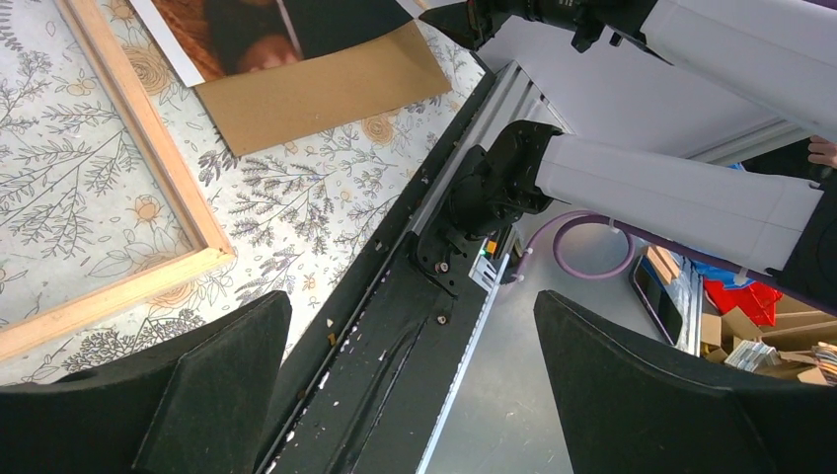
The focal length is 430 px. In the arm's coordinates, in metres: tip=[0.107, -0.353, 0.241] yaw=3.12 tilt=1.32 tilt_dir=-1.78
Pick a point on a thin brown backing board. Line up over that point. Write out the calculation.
Thin brown backing board: at (271, 106)
Spot straight below the gripper: (242, 356)
Gap right in the picture ≈ -0.012 m (measured in the arm's xy plane; from this camera angle, the point appears right of the landing spot)
Gap up in the picture ≈ 0.225 m
Picture right, in the arm's axes = (cos(yaw), sin(yaw)) = (cos(3.12), sin(3.12)) = (-1.000, 0.022)
Picture up, in the arm's axes = (-sin(yaw), cos(yaw)) = (-0.022, -1.000)
Move = gap right · picture right + gap up · picture up = -0.012 · (-1.000, 0.022) + 0.225 · (-0.022, -1.000) = (0.007, -0.225) m
Target = tip + move = (0.107, -0.353) + (0.007, -0.225) = (0.114, -0.578) m
Distance to move = √(0.007² + (-0.225)²) = 0.225 m
Lined up before moving (within 0.02 m)? 0.225 ≥ 0.02, so no
